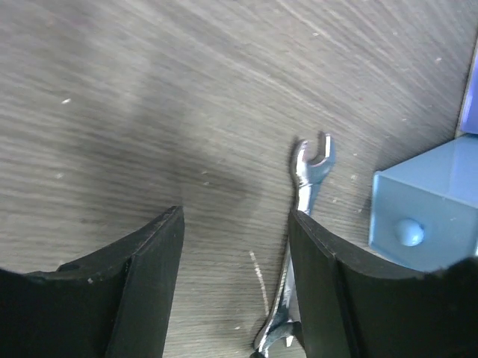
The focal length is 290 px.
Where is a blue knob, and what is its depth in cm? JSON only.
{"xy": [408, 231], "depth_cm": 20.5}
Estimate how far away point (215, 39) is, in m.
0.133
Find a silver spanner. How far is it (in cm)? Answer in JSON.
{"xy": [309, 173], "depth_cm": 18.4}
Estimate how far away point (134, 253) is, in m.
0.086
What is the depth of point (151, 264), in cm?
9.5
